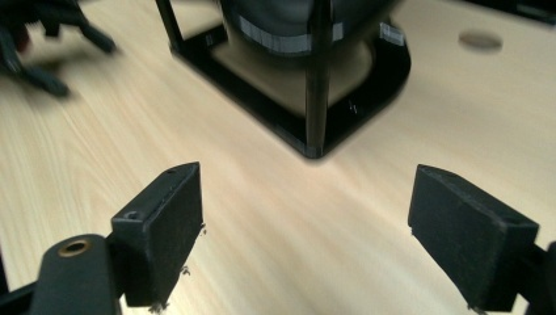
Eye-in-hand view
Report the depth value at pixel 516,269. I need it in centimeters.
6.3 cm
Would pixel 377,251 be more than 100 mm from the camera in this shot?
yes
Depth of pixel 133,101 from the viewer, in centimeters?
31.6 cm
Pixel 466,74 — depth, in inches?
11.9 in
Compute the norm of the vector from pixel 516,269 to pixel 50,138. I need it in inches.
14.5 in
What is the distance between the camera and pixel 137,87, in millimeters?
332 mm
